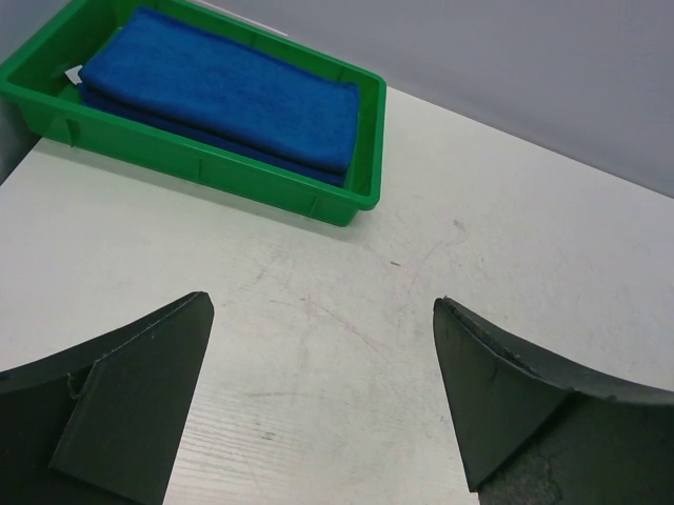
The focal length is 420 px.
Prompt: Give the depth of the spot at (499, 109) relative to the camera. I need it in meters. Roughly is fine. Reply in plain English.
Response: From the lens, the spot at (499, 109) is about 0.74 meters away.

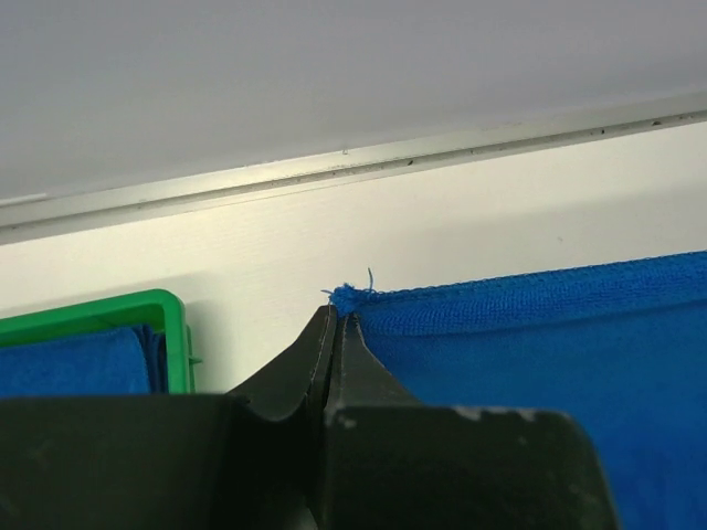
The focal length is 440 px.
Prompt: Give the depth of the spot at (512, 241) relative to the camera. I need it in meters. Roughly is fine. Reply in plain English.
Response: From the lens, the spot at (512, 241) is about 0.39 meters away.

